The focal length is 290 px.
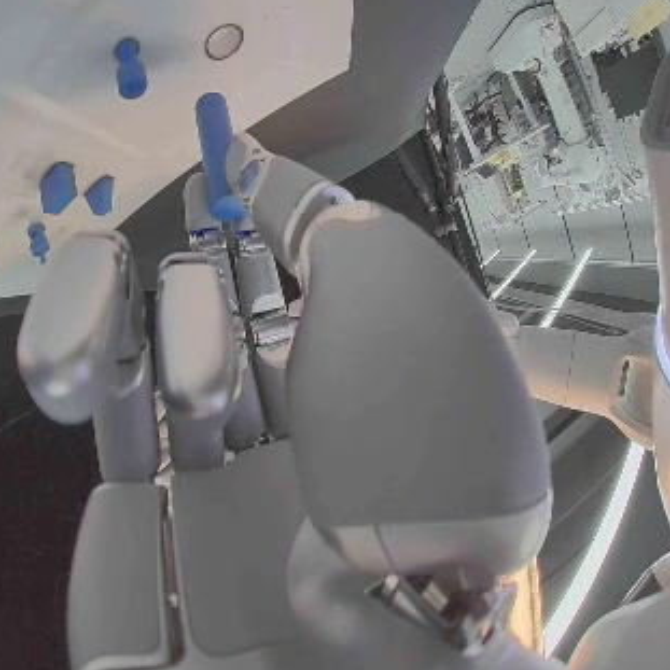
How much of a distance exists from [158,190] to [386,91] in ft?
0.901

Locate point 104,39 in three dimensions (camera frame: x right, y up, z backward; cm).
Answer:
(-9.8, 9.4, -6.9)

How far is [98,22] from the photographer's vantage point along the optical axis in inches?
2.40

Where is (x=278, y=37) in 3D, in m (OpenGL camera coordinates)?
(-0.033, 0.143, -0.134)

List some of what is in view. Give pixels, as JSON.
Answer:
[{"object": "slim blue peg", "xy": [216, 145]}]

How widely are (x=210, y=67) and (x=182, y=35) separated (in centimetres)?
3.2

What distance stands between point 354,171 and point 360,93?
0.340 meters

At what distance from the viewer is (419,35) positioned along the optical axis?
203 millimetres

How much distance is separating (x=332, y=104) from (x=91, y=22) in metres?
0.245

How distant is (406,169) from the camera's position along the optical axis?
634 mm

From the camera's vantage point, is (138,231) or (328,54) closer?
(328,54)

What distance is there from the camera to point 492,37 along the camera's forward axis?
68.25 inches

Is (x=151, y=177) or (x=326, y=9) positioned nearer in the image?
(x=326, y=9)

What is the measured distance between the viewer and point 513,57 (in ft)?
5.776

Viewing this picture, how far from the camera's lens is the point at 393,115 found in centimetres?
38.2

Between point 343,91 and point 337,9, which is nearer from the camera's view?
point 337,9

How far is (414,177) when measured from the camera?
640mm

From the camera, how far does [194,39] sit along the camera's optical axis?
0.101 metres
